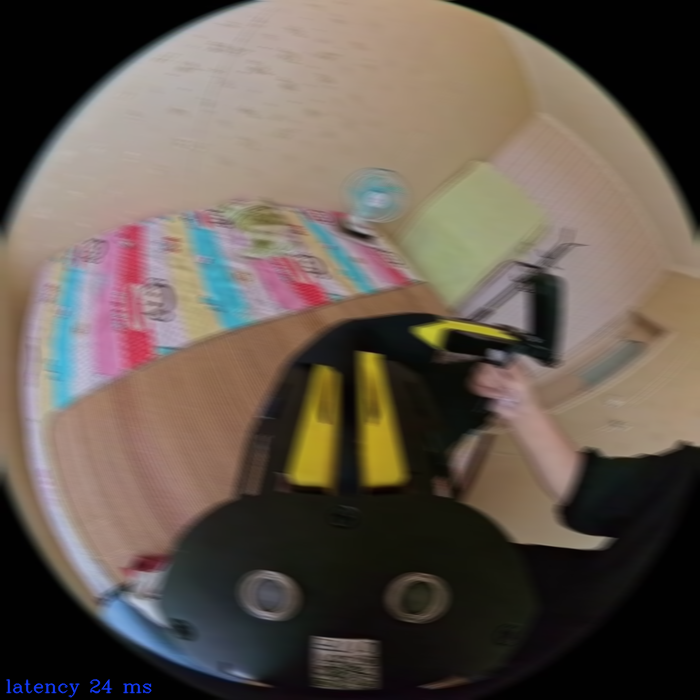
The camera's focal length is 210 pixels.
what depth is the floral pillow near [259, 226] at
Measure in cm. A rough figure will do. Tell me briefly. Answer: Looks like 78 cm.
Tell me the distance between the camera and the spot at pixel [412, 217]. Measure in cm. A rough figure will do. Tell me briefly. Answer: About 177 cm.
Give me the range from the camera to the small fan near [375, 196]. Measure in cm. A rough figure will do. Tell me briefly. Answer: About 99 cm from the camera.
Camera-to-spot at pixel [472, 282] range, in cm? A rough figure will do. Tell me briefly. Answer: Approximately 177 cm.
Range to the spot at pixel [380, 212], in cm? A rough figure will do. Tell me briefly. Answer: Roughly 109 cm.
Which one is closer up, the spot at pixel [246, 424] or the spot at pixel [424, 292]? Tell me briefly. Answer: The spot at pixel [246, 424], by the look of it.
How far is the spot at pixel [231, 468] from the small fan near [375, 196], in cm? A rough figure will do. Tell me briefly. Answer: Close to 142 cm.
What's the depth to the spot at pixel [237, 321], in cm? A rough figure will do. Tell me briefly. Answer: 59 cm.
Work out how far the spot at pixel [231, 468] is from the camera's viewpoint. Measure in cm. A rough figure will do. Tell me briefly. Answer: Looks like 39 cm.
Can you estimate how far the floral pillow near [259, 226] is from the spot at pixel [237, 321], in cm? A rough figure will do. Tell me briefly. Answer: I'd say 53 cm.
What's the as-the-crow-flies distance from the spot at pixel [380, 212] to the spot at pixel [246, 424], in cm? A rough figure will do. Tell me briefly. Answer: Just about 131 cm.
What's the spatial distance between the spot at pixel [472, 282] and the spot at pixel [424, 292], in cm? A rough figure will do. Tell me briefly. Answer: That's roughly 98 cm.
